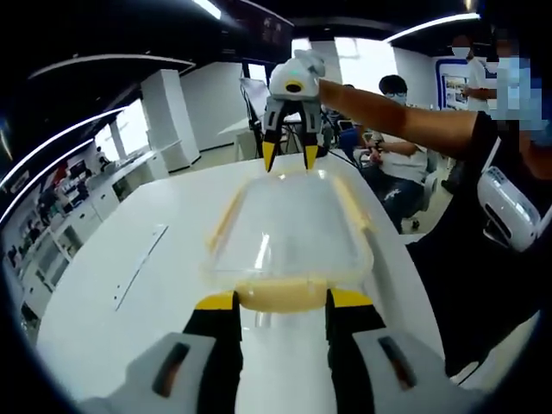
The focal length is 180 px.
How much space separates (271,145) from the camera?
0.914 feet

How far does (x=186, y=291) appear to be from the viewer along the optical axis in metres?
0.268

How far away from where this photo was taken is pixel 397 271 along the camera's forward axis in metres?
0.234

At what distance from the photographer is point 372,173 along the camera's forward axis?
1.059 m

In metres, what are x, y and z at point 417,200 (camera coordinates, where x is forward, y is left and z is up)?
(0.847, -0.799, 0.035)

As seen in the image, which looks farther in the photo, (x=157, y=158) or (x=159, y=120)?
(x=159, y=120)

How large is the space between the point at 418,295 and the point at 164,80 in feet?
15.392

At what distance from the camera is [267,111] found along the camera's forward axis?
0.273m

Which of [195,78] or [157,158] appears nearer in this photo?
[157,158]

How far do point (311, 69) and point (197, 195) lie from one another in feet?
1.743

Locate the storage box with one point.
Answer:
(289, 228)

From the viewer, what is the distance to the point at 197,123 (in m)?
4.119

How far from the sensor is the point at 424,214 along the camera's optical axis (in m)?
1.308

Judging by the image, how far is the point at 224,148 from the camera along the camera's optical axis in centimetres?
445.5

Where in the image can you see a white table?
(129, 310)

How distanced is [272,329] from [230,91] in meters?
4.810

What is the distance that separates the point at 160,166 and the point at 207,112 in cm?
231.0

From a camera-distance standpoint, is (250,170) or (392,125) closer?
(392,125)

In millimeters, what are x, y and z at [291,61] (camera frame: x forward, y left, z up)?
(206, -16, 213)
